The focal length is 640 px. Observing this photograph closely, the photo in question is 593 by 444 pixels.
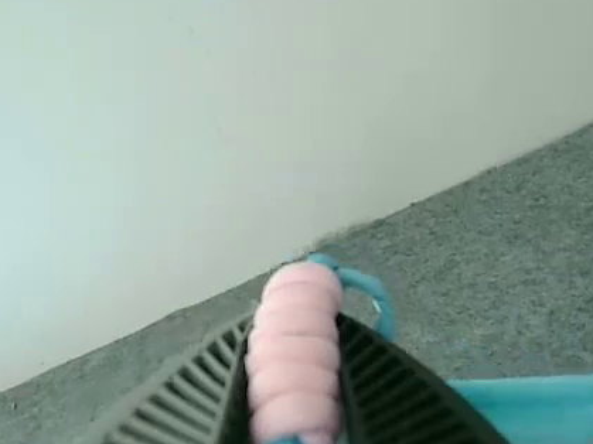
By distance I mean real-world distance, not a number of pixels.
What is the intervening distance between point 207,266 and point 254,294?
49 mm

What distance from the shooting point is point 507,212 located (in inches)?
18.73

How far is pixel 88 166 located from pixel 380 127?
22.8cm

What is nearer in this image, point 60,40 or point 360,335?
point 360,335

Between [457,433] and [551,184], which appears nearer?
[457,433]

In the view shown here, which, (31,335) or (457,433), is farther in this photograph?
(31,335)

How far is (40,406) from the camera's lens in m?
0.542

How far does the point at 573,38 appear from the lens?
50.0 centimetres

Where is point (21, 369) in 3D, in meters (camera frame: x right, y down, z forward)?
(-0.241, 0.130, 0.586)

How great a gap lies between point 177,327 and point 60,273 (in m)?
0.105

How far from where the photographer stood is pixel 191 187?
0.517 meters

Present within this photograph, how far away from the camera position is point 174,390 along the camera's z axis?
4.02 inches

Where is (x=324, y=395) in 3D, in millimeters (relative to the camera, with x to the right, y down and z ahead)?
(5, 28, 103)

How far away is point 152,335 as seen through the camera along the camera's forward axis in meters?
0.555

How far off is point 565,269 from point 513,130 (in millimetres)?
161

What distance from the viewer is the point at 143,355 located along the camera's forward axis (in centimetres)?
54.1

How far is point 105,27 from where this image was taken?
433 mm

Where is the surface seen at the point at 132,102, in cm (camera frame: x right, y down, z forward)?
(-11.7, -8.6, 46.7)

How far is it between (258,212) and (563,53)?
0.284 meters

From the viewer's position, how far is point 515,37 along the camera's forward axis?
49.2 centimetres

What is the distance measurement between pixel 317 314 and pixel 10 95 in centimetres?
40.3
